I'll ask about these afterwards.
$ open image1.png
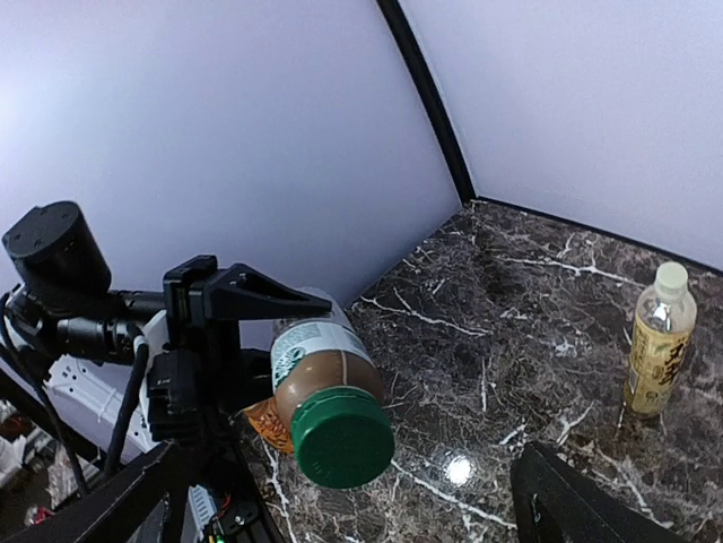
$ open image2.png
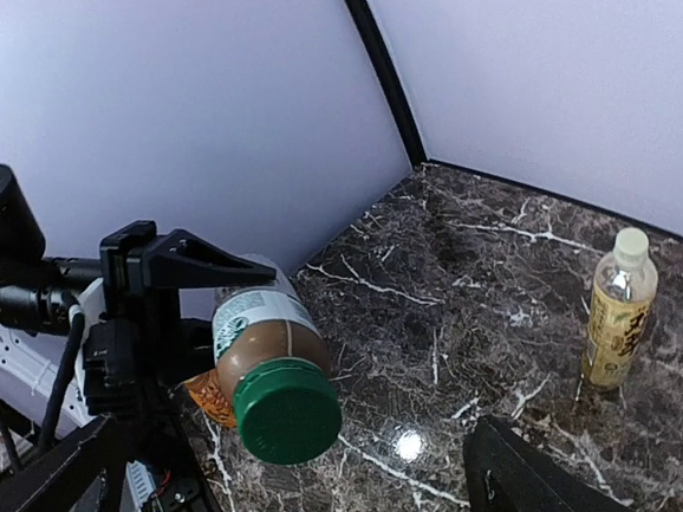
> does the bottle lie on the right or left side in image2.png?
Right.
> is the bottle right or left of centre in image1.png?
Right.
